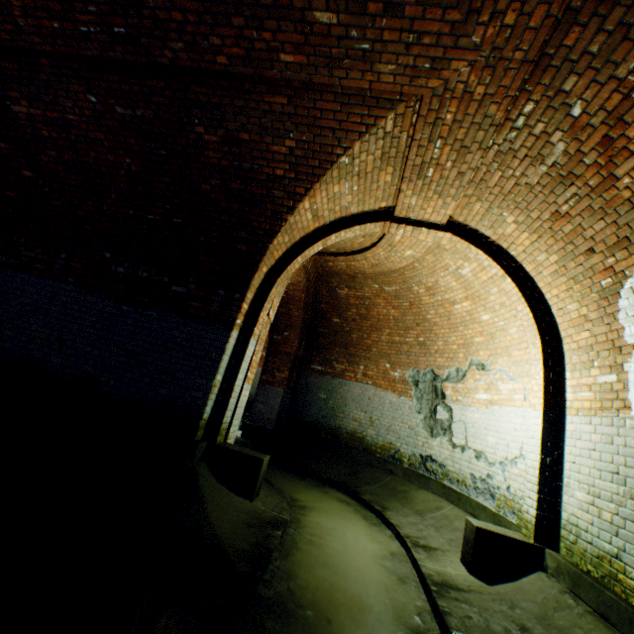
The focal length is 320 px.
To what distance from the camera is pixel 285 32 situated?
2.90m

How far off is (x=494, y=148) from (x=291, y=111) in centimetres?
236

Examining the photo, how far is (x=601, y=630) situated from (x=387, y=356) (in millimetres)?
6068

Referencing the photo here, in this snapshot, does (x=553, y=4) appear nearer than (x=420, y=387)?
Yes

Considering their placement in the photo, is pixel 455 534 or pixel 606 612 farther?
pixel 455 534

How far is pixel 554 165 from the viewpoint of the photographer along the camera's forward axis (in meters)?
3.34

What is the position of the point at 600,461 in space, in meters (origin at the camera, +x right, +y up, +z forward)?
(3.01, -1.53, 3.36)

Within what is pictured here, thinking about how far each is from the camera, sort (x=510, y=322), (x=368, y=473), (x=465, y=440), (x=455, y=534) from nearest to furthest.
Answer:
1. (x=455, y=534)
2. (x=510, y=322)
3. (x=465, y=440)
4. (x=368, y=473)

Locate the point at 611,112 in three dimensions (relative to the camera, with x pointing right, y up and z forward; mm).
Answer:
(2489, 1728, 2678)

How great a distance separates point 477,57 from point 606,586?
4923 mm

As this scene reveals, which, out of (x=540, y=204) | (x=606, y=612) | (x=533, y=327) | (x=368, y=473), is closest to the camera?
(x=606, y=612)

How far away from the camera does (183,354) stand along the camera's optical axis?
4.61m

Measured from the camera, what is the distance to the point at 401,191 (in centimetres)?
452

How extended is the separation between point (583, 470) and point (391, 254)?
433 cm

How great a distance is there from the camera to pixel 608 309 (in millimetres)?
3500

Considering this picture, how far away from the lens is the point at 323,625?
2508 millimetres

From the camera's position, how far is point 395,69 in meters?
2.97

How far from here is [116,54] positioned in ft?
11.8

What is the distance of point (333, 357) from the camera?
9.21 m

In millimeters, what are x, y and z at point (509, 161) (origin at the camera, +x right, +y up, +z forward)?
(2208, 1777, 3633)

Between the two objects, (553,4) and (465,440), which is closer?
(553,4)

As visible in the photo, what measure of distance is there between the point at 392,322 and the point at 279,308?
10.1 feet

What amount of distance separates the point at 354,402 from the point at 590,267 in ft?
20.3
